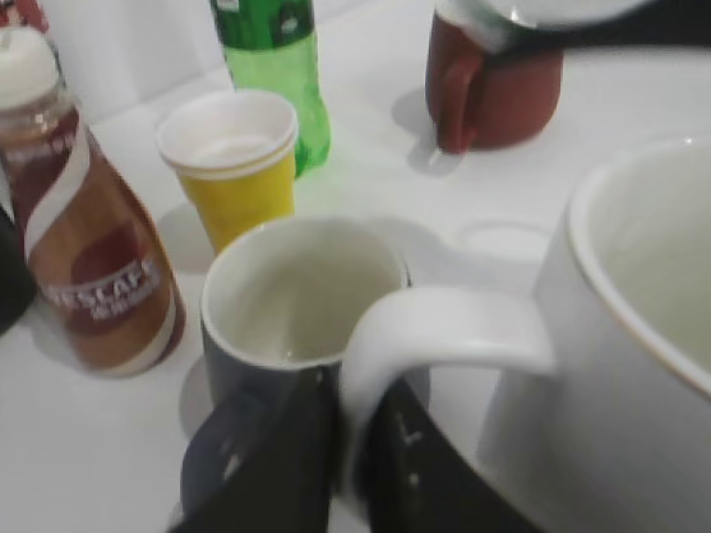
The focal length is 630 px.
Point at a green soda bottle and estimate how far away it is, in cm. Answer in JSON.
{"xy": [267, 52], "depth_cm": 36.7}
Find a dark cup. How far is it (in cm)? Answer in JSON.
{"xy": [299, 313], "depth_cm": 28.2}
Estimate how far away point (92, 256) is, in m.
0.264
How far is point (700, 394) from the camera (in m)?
0.067
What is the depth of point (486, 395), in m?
0.279
